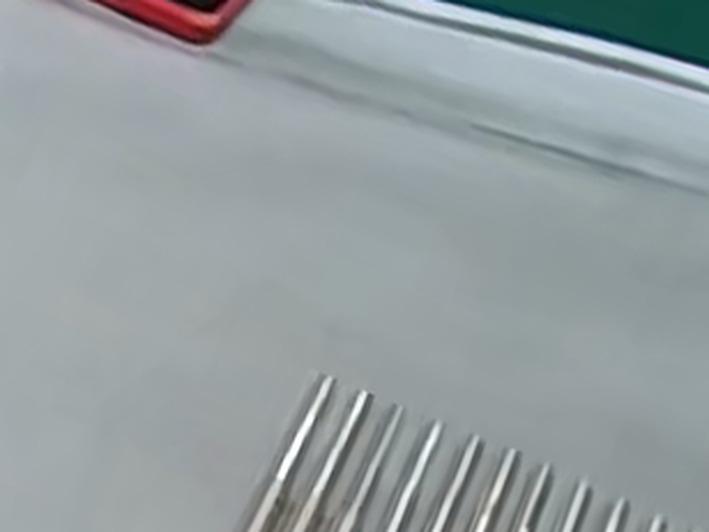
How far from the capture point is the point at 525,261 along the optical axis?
0.474m

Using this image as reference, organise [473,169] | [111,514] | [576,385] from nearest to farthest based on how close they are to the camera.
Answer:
[111,514] → [576,385] → [473,169]

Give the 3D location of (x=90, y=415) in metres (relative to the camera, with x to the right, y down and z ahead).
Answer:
(-0.070, 0.040, 0.425)

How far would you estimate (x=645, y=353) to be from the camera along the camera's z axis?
460 mm

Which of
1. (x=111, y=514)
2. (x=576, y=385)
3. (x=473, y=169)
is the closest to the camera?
(x=111, y=514)

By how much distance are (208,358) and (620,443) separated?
4.45 inches

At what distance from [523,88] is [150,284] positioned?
14.6 cm

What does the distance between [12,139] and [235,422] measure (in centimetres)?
12.2

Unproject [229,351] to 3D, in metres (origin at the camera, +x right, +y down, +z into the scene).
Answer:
(-0.035, 0.024, 0.443)

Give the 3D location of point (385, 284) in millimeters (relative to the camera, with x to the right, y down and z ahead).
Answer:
(9, 5, 464)

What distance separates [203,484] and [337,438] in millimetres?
39

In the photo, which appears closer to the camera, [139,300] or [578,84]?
[139,300]

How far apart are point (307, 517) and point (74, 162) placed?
0.456ft

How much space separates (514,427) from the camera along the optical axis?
1.437 ft

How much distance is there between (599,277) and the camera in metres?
0.474

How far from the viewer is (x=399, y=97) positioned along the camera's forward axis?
517 mm

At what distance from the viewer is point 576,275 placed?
47.3 cm

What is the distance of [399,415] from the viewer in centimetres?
43.5

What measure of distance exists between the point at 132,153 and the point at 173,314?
6.3 centimetres

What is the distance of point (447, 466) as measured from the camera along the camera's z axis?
42.8 cm

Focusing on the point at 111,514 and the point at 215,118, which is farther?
the point at 215,118

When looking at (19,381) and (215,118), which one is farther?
(215,118)

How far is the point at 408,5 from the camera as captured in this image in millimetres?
548
